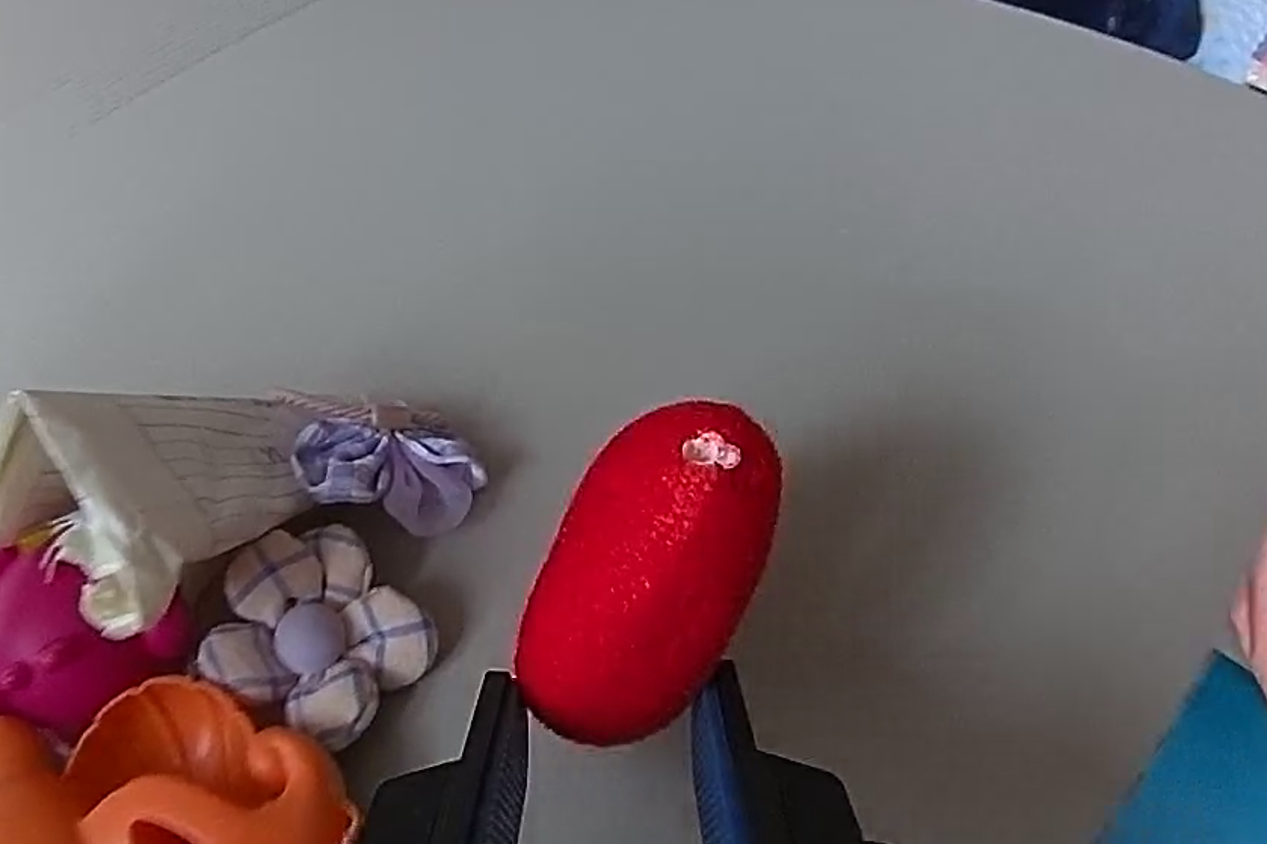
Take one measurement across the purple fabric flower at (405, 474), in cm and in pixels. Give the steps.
Actual size ≈ 3.7 cm
Edges: (293, 439), (476, 496)
Apparent size = √((476 − 293)² + (496 − 439)²) = 192 px
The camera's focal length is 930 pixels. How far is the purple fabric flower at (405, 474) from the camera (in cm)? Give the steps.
Distance from the camera = focal length × actual size ÷ apparent size = 930 × 3.7 ÷ 192 = 17.9 cm
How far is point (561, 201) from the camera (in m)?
0.258
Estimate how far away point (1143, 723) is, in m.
0.131
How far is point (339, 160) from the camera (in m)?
0.304
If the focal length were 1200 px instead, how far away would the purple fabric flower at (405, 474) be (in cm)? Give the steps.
Distance from the camera = focal length × actual size ÷ apparent size = 1200 × 3.7 ÷ 192 = 23.1 cm
